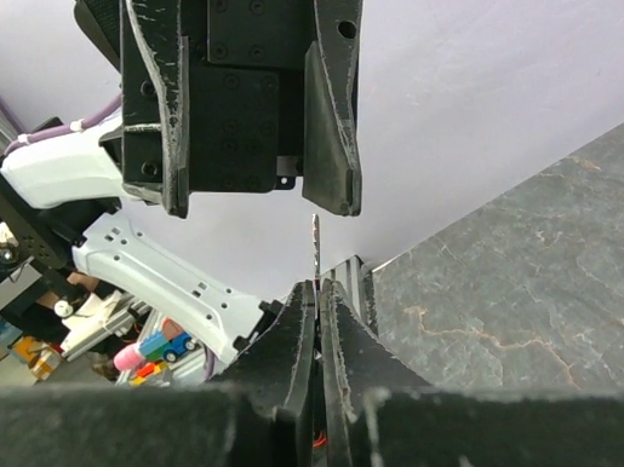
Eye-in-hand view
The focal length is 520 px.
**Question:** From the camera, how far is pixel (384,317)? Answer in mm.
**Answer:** 673 mm, roughly.

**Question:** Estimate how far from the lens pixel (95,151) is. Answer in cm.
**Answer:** Depth: 39.1 cm.

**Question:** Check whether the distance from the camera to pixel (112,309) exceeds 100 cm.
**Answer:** Yes.

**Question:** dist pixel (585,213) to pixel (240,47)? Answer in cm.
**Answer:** Straight line: 50.1 cm.

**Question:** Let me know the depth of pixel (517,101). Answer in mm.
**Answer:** Roughly 725 mm from the viewpoint.

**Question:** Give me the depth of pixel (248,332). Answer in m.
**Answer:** About 0.512 m.

